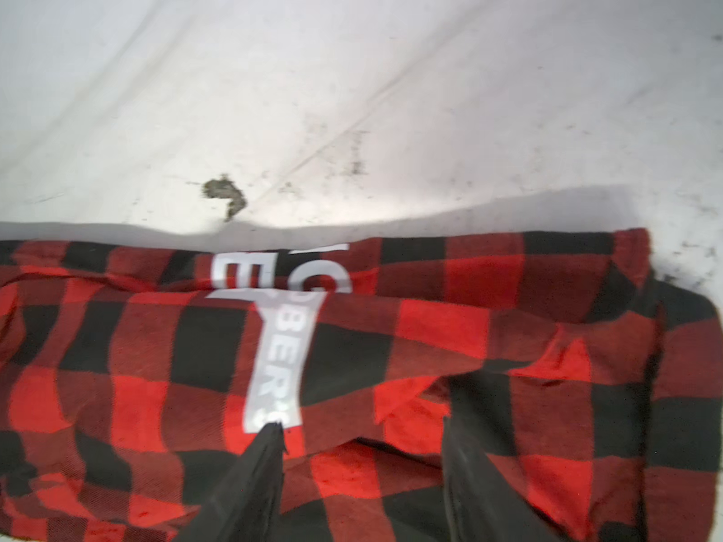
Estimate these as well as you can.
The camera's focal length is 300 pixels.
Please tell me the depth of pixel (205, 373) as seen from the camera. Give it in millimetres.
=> 157
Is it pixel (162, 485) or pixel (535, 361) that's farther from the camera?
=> pixel (162, 485)
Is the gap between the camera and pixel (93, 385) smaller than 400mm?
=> Yes
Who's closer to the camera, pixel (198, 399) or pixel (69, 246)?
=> pixel (198, 399)
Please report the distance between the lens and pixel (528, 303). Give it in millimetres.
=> 148
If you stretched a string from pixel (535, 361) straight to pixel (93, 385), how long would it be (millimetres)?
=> 233
